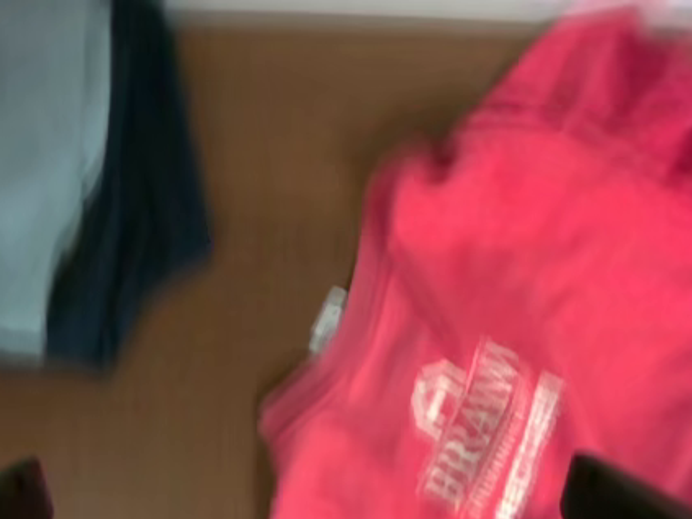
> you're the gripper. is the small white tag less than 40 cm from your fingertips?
Yes.
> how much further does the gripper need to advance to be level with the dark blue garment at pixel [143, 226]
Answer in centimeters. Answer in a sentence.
Only counting the approach direction, the dark blue garment is forward of the fingertip plane by 26.0 cm.
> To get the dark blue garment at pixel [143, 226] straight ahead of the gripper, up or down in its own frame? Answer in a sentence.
In the gripper frame, the vertical direction toward the dark blue garment at pixel [143, 226] is down.
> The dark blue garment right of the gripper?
No.
